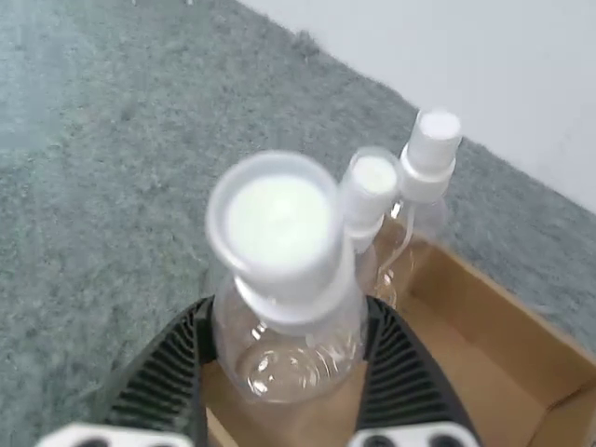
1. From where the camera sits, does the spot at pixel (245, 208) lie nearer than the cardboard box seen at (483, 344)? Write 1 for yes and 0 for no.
1
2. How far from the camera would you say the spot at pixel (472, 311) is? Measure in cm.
25.1
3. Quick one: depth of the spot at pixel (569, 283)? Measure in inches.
12.1
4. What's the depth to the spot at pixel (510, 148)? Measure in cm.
37.2
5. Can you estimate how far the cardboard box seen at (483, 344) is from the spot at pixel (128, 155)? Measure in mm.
283
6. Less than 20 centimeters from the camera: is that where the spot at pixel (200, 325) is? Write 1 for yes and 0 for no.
1
